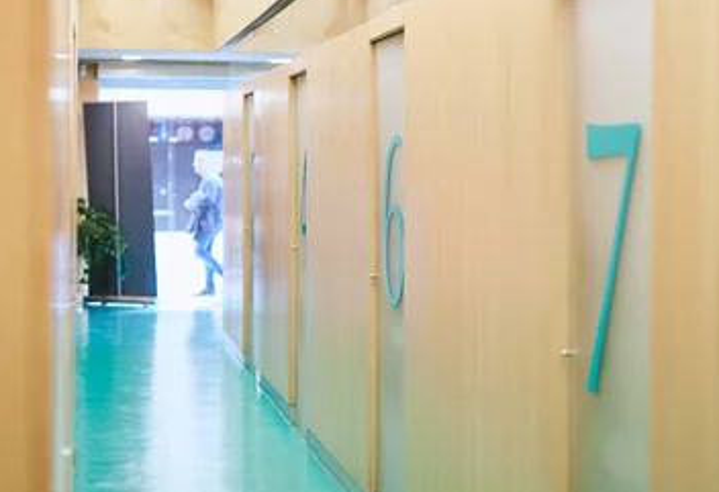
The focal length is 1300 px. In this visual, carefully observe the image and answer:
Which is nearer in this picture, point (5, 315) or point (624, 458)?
point (5, 315)

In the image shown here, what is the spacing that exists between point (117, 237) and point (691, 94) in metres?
16.4

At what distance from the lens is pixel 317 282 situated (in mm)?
9580

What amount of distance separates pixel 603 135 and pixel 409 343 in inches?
107

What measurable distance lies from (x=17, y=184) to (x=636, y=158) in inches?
100

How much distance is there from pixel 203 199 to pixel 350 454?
13.3 metres

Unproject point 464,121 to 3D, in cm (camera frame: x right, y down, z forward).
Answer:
(46, -55, 573)

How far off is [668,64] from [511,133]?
1500mm

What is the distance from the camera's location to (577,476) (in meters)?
4.72

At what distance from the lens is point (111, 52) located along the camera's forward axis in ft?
61.1

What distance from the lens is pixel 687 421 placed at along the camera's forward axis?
11.8 feet

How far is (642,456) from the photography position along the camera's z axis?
417 centimetres

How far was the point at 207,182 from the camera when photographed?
2159 centimetres

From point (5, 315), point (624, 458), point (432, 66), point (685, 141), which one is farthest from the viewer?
point (432, 66)

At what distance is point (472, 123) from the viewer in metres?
5.61

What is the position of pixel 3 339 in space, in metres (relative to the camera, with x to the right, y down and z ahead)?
(-0.53, 0.14, 1.96)

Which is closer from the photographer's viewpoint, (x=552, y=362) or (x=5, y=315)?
(x=5, y=315)

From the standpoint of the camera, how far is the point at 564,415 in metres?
4.72

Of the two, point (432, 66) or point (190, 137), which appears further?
point (190, 137)

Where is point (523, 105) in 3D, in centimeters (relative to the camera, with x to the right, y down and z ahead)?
(63, -54, 495)

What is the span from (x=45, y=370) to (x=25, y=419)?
4.3 inches

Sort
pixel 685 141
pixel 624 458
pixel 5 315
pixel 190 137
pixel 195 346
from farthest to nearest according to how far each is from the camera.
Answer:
pixel 190 137, pixel 195 346, pixel 624 458, pixel 685 141, pixel 5 315

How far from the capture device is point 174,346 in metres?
15.6
